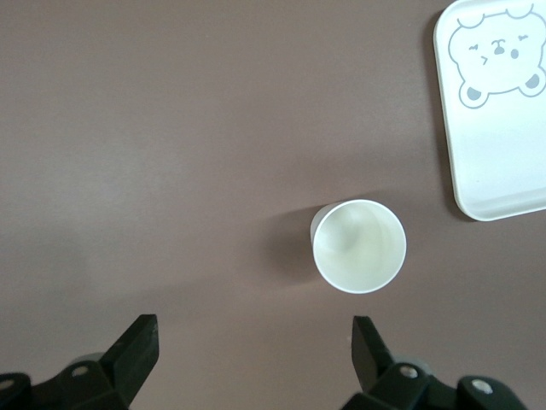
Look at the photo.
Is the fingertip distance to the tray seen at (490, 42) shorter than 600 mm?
Yes.
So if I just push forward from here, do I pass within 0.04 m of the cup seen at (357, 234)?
No.
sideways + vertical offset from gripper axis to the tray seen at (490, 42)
Right by 227 mm, up by 215 mm.
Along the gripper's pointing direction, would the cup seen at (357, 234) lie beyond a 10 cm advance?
Yes.
